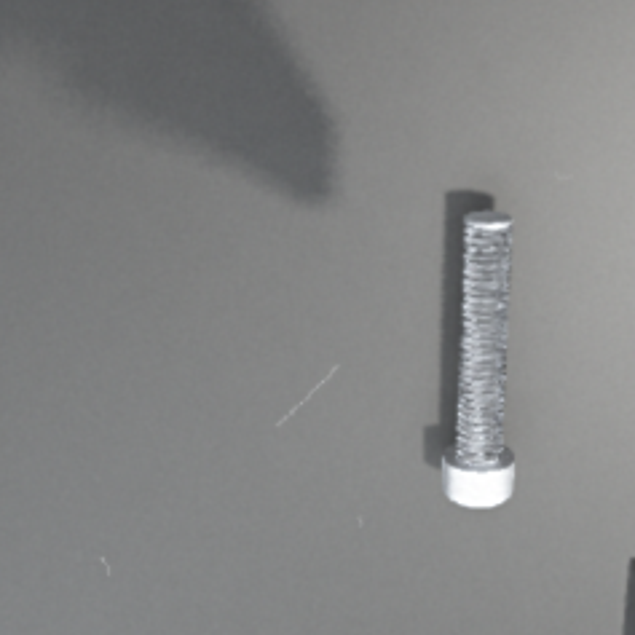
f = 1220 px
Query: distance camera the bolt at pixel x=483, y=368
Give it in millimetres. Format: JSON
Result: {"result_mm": 198}
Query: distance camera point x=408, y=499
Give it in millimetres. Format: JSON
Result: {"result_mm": 219}
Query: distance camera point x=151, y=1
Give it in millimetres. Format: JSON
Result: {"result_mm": 189}
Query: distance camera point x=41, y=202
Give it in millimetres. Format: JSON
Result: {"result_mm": 202}
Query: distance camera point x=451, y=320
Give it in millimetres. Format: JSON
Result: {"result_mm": 206}
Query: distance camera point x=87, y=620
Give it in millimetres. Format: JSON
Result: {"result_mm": 233}
